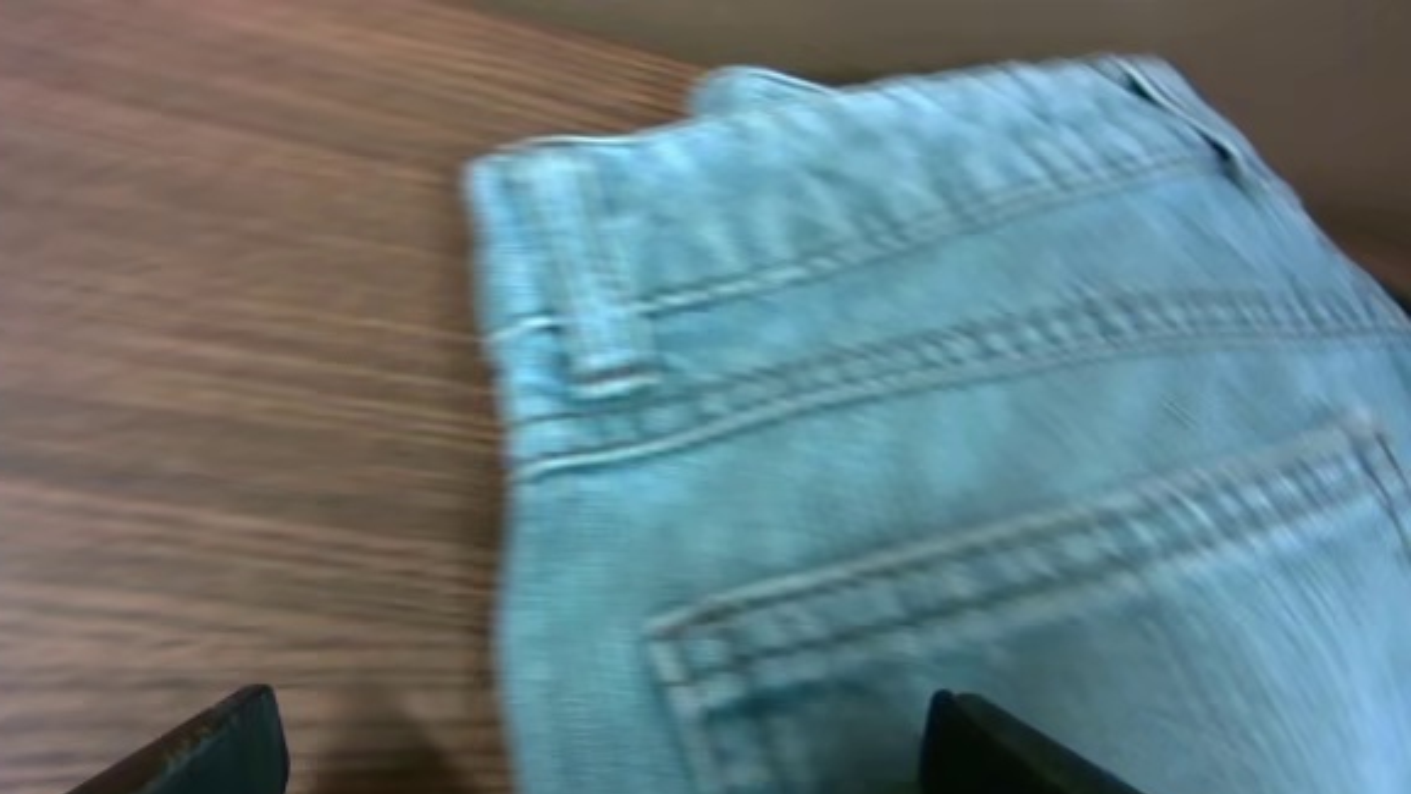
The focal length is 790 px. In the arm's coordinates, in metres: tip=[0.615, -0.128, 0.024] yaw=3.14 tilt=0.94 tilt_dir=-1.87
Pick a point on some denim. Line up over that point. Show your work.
Denim: pixel (953, 355)
Spot straight below the gripper: (587, 737)
Error right in the image ≈ 0.056 m
Error up in the image ≈ 0.060 m
Image right, in the arm's axes = (cos(yaw), sin(yaw)) = (cos(3.14), sin(3.14)) = (-1.000, 0.002)
Image up, in the arm's axes = (-sin(yaw), cos(yaw)) = (-0.002, -1.000)
Move = error right × image right + error up × image up = 0.056 × (-1.000, 0.002) + 0.060 × (-0.002, -1.000) = (-0.056, -0.060) m
Goal = tip + move = (0.615, -0.128) + (-0.056, -0.060) = (0.559, -0.188) m
Length of the move = √((-0.056)² + (-0.060)²) = 0.082 m
Already lined up (within 0.02 m)? 0.082 ≥ 0.02, so no
